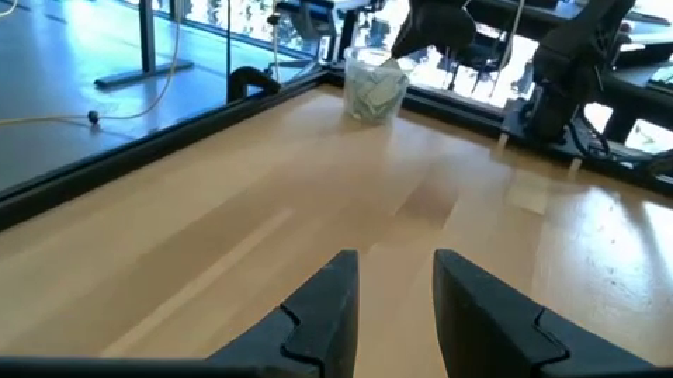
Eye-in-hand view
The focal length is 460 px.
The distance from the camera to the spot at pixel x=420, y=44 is 58 cm.
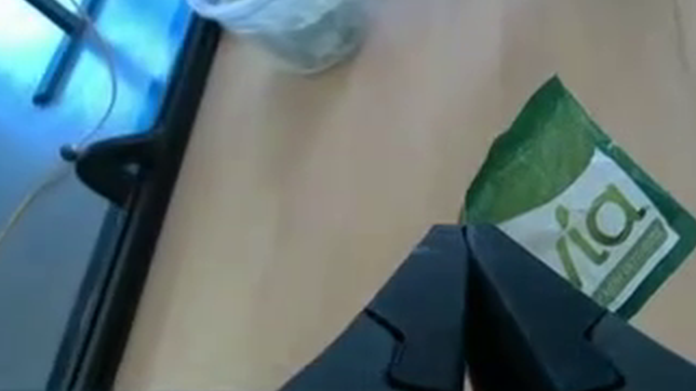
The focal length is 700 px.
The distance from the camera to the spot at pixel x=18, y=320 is 200 cm.
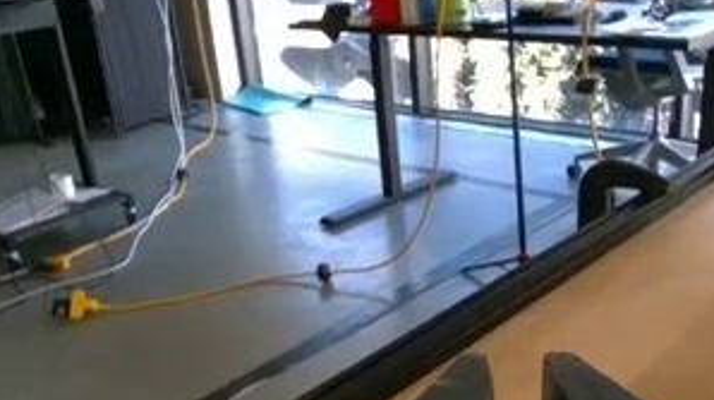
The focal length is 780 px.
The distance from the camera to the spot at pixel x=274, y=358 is 209 cm.
